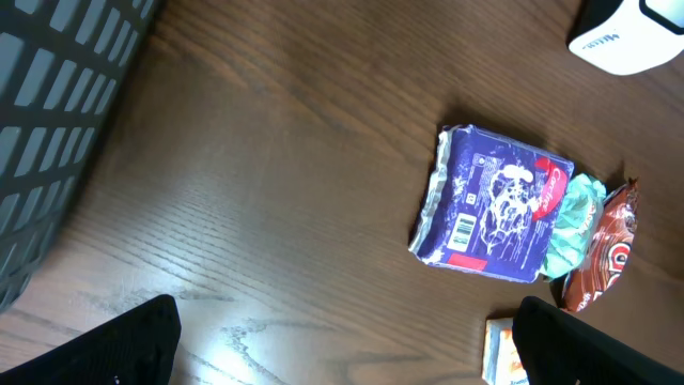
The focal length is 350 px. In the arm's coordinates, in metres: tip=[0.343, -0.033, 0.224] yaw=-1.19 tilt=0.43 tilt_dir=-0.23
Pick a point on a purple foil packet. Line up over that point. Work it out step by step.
Purple foil packet: pixel (499, 180)
Spot straight below the gripper: (279, 203)
Gap right in the picture ≈ 0.184 m
Gap up in the picture ≈ 0.024 m
Picture right, in the arm's axes = (cos(yaw), sin(yaw)) = (cos(-1.19), sin(-1.19)) = (0.372, -0.928)
Picture up, in the arm's axes = (-sin(yaw), cos(yaw)) = (0.928, 0.372)
Move = gap right × picture right + gap up × picture up = 0.184 × (0.372, -0.928) + 0.024 × (0.928, 0.372) = (0.091, -0.162) m
Target = tip + move = (0.343, -0.033) + (0.091, -0.162) = (0.434, -0.195) m
Length of the move = √(0.091² + (-0.162)²) = 0.186 m
Lined up before the move (within 0.02 m)? 0.186 ≥ 0.02, so no
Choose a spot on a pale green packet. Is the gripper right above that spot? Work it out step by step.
Pale green packet: pixel (580, 212)
Spot straight below the gripper: (279, 203)
Gap right in the picture ≈ 0.297 m
Gap up in the picture ≈ -0.010 m
Picture right, in the arm's axes = (cos(yaw), sin(yaw)) = (cos(-1.19), sin(-1.19)) = (0.372, -0.928)
Picture up, in the arm's axes = (-sin(yaw), cos(yaw)) = (0.928, 0.372)
Move = gap right × picture right + gap up × picture up = 0.297 × (0.372, -0.928) + (-0.010) × (0.928, 0.372) = (0.101, -0.279) m
Target = tip + move = (0.343, -0.033) + (0.101, -0.279) = (0.444, -0.312) m
Length of the move = √(0.101² + (-0.279)²) = 0.297 m
Lined up (within 0.02 m)? 0.297 ≥ 0.02, so no
